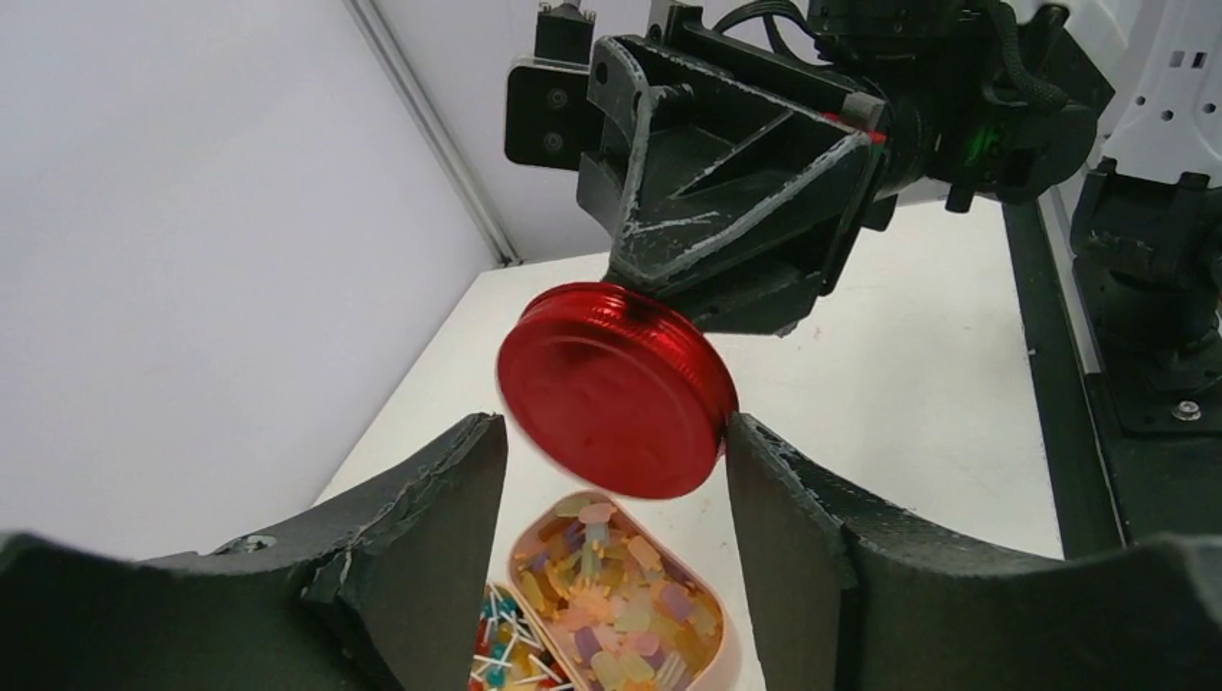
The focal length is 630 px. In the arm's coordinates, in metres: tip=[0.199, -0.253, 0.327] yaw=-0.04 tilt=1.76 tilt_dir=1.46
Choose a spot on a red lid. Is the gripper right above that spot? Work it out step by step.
Red lid: pixel (617, 385)
Where the gripper would land: (613, 429)
Error right in the picture ≈ 0.004 m
Error up in the picture ≈ 0.003 m
Picture right, in the arm's axes = (cos(yaw), sin(yaw)) = (cos(-0.04), sin(-0.04)) = (0.999, -0.040)
Picture up, in the arm's axes = (-sin(yaw), cos(yaw)) = (0.040, 0.999)
Move = error right × picture right + error up × picture up = 0.004 × (0.999, -0.040) + 0.003 × (0.040, 0.999) = (0.004, 0.003) m
New position = tip + move = (0.199, -0.253) + (0.004, 0.003) = (0.203, -0.250) m
Distance to move = √(0.004² + 0.003²) = 0.005 m
Lined up (within 0.02 m)? 0.005 < 0.02, so yes
